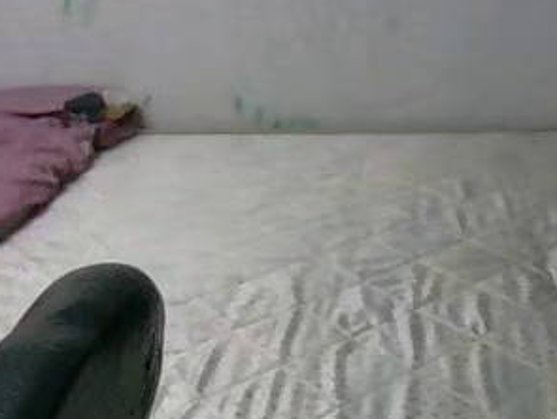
lens-to-point (533, 346) distance: 80.0 centimeters
point (488, 172)/point (99, 304) closer to camera: point (99, 304)
3D dist point (135, 234) to point (488, 172): 58.0 centimeters
point (172, 259) depth: 106.1 centimeters
farthest of point (199, 389) and point (269, 191): point (269, 191)
point (135, 234) camera depth: 114.4 centimeters
